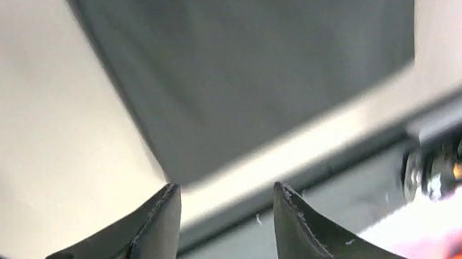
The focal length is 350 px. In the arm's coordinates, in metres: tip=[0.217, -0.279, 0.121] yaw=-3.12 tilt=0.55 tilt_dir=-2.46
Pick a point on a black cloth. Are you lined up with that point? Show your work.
Black cloth: at (230, 35)
Spot straight below the gripper: (155, 99)
Offset right in the image ≈ 0.055 m
Offset up in the image ≈ 0.037 m
Image right, in the arm's axes = (cos(yaw), sin(yaw)) = (cos(-3.12), sin(-3.12)) = (-1.000, -0.022)
Image up, in the arm's axes = (-sin(yaw), cos(yaw)) = (0.022, -1.000)
Move = offset right × image right + offset up × image up = 0.055 × (-1.000, -0.022) + 0.037 × (0.022, -1.000) = (-0.054, -0.038) m
Target = tip + move = (0.217, -0.279) + (-0.054, -0.038) = (0.163, -0.317) m
Length of the move = √((-0.054)² + (-0.038)²) = 0.066 m
Lined up (within 0.02 m)? 0.066 ≥ 0.02, so no
